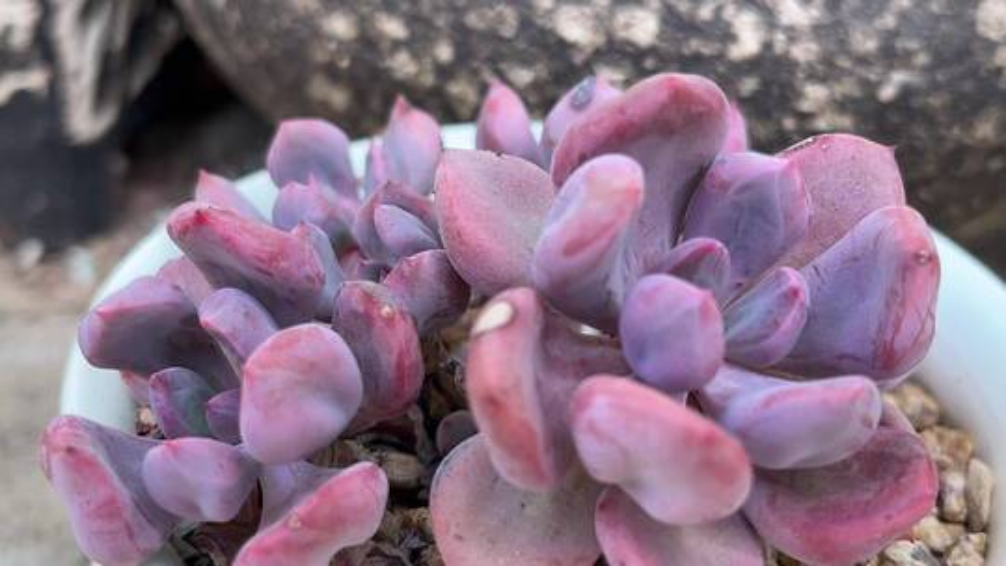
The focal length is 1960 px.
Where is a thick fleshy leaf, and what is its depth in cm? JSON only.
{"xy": [530, 384], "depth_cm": 16.1}
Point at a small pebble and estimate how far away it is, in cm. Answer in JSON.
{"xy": [978, 494], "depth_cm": 21.3}
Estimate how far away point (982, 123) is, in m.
0.274
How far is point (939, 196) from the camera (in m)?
0.285
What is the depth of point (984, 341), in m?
0.219
